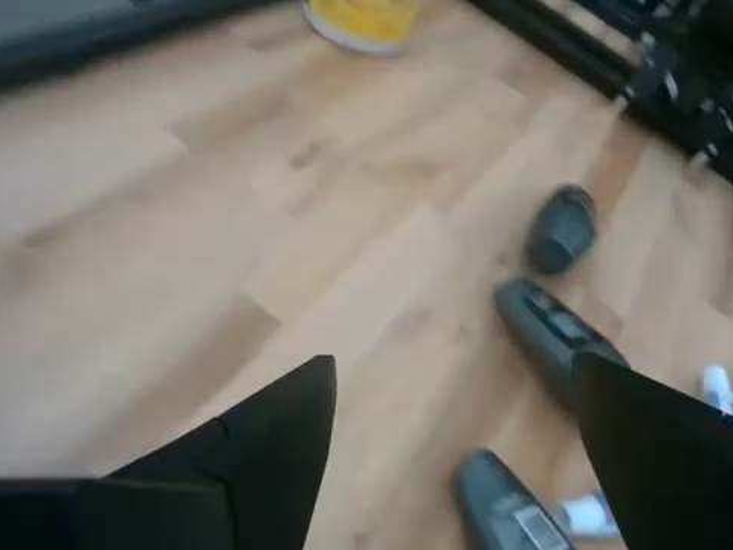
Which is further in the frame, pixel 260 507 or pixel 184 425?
pixel 184 425

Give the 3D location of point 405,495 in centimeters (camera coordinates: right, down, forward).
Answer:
(2.0, 11.1, 24.6)

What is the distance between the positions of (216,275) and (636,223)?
1.169 ft

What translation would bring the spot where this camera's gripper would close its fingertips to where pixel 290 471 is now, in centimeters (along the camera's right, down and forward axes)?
(-3.2, 1.0, -3.1)

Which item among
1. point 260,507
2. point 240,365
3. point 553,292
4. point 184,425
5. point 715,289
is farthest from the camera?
point 715,289

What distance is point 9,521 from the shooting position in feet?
0.12

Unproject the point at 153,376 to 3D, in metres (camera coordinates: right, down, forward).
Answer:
(-0.103, 0.049, 0.250)

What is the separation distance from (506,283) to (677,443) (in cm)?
26.0

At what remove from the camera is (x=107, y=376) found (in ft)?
0.80

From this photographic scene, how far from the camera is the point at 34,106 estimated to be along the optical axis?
32.3 centimetres

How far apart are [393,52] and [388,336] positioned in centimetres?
30.2

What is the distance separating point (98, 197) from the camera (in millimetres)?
298

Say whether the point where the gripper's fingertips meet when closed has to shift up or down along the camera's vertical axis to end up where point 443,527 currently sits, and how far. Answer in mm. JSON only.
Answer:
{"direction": "down", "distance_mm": 106}

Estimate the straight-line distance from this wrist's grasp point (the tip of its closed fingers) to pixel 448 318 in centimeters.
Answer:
20.9

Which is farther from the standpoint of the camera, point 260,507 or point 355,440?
point 355,440

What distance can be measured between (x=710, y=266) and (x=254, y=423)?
478 mm

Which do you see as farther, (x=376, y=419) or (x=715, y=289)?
(x=715, y=289)

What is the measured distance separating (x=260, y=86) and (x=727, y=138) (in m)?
0.49

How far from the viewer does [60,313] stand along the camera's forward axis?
0.839ft

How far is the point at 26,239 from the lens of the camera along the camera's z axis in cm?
27.4

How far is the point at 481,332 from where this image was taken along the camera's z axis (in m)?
0.32

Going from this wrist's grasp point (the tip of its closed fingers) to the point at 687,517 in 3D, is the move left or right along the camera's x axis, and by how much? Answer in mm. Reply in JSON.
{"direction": "right", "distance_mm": 25}

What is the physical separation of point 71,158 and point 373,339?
0.21m

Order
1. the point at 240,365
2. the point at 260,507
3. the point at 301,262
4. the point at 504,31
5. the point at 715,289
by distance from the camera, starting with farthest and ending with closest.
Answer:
the point at 504,31 > the point at 715,289 > the point at 301,262 > the point at 240,365 > the point at 260,507

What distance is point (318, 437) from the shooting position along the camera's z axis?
0.301 ft

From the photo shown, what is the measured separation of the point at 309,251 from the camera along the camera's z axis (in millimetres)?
316

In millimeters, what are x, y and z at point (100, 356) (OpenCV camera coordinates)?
(-127, 39, 249)
